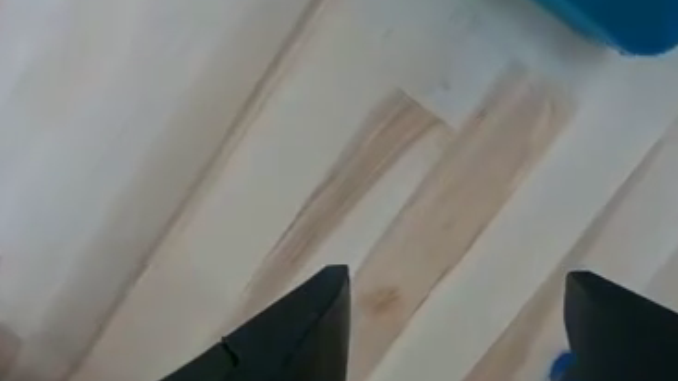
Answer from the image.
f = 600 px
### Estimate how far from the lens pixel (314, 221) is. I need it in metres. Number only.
0.335

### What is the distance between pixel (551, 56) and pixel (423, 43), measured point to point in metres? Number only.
0.067

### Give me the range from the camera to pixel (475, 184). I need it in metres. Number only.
0.319

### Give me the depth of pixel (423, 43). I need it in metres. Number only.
0.310

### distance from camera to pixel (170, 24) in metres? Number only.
0.327

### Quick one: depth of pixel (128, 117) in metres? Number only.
0.340

